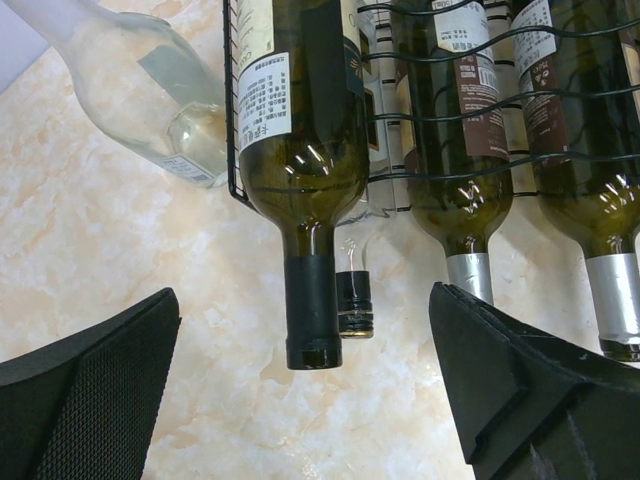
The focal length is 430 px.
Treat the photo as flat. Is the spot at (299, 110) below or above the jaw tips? Above.
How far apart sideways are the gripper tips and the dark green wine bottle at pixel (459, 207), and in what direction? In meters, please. Right by 0.104 meters.
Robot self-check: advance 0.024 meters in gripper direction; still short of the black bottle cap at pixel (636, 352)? Yes.
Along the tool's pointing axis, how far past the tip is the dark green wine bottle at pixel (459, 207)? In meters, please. 0.129 meters.
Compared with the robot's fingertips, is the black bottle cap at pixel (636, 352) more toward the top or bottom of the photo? Bottom.
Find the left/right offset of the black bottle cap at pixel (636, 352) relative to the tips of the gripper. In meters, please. Right by 0.206 meters.
